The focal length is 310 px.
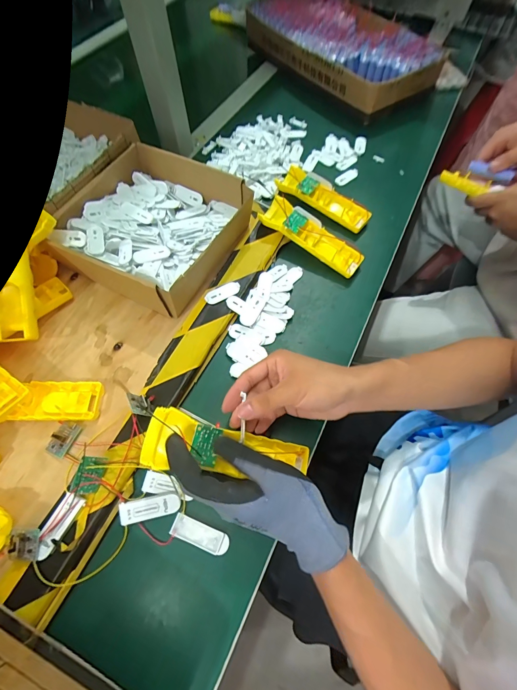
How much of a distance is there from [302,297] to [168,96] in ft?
1.230

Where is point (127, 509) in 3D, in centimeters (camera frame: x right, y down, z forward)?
(-13.0, 16.4, 31.1)

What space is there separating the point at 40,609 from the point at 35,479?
0.113 meters

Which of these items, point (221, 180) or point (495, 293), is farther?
point (495, 293)

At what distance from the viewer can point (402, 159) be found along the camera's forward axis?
0.644 m

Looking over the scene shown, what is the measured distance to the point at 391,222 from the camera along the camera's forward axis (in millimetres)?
531

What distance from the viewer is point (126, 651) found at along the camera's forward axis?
0.282 m

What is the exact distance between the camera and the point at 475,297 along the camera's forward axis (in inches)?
24.57

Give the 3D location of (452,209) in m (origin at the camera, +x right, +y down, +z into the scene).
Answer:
(0.490, -0.343, 0.790)

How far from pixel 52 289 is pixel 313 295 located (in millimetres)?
353

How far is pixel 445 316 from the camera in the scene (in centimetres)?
60.0

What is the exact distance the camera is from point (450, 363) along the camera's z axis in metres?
0.358

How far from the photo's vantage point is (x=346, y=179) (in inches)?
22.07

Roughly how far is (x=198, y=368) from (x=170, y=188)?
30.5 cm

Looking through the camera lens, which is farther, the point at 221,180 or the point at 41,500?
the point at 221,180

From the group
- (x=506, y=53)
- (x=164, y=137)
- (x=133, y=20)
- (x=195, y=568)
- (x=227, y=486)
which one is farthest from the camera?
(x=506, y=53)

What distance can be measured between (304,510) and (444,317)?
497mm

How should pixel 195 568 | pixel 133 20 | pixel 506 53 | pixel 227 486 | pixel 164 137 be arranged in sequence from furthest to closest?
pixel 506 53 → pixel 164 137 → pixel 133 20 → pixel 195 568 → pixel 227 486

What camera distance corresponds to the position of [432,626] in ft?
1.013

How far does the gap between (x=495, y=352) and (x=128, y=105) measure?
1319mm

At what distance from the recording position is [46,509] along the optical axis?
30.9 cm

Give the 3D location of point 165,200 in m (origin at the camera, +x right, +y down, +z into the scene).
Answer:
(-0.142, -0.219, 0.476)

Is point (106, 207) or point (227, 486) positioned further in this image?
point (106, 207)
